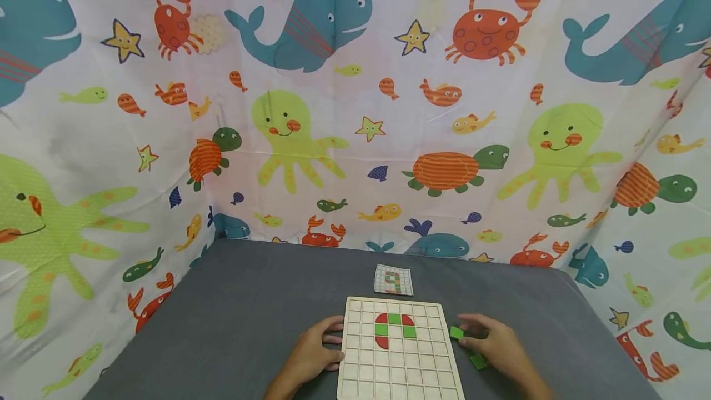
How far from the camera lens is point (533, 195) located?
2.141 feet

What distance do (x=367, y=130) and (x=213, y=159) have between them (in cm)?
41.5

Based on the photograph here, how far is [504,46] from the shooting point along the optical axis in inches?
19.30

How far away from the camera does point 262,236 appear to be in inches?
31.91

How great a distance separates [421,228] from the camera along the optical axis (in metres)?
0.734

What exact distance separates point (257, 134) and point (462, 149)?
18.69 inches

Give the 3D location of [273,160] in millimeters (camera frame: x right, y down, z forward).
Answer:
(-197, -109, 664)

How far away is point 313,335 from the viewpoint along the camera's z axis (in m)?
0.485

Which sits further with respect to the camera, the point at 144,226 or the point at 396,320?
the point at 396,320

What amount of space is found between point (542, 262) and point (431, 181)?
429mm

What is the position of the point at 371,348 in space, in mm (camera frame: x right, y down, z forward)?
(36, 331, 541)

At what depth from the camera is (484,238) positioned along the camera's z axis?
2.415 ft

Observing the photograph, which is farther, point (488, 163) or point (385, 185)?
point (385, 185)

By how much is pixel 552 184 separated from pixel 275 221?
0.712 m

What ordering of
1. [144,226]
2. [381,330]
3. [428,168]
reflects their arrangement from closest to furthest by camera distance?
[144,226] < [381,330] < [428,168]

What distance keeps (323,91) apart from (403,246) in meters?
0.492

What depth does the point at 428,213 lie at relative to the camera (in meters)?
0.709

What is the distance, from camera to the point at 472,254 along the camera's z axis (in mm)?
761

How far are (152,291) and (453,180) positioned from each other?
2.412 feet

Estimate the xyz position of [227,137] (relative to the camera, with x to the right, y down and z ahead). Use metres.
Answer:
(-0.306, -0.170, 0.652)

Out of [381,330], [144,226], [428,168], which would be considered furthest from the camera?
[428,168]

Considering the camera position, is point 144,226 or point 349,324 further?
point 349,324

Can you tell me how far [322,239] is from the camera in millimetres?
795
